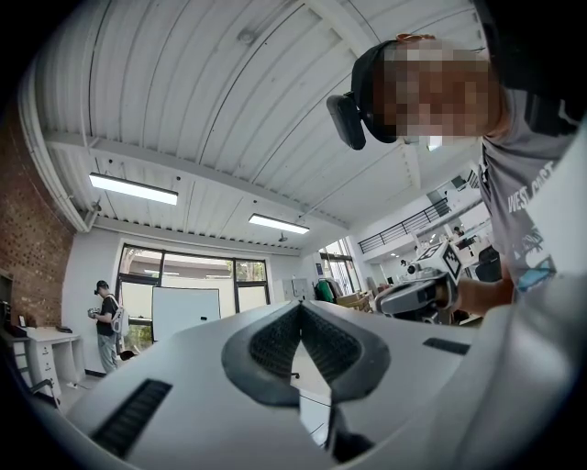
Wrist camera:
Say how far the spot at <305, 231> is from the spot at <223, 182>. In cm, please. About 174.3 centimeters.
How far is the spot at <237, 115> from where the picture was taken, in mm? About 1031 millimeters.
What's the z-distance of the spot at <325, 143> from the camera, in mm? About 1512 millimeters.
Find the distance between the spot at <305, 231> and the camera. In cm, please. About 275.3 centimeters.
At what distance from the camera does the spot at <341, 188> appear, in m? About 2.318 meters.
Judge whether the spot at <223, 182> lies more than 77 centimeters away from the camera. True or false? True.
